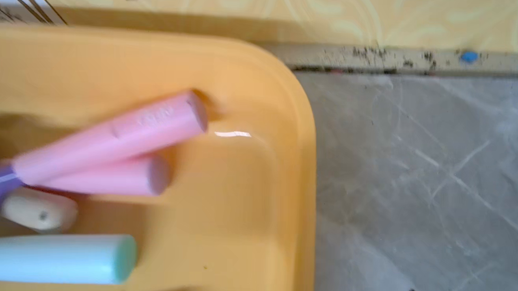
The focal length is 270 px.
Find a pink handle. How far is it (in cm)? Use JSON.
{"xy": [107, 148], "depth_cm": 15.9}
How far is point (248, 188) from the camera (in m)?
0.18
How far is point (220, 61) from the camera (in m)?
0.15
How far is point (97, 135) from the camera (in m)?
0.16
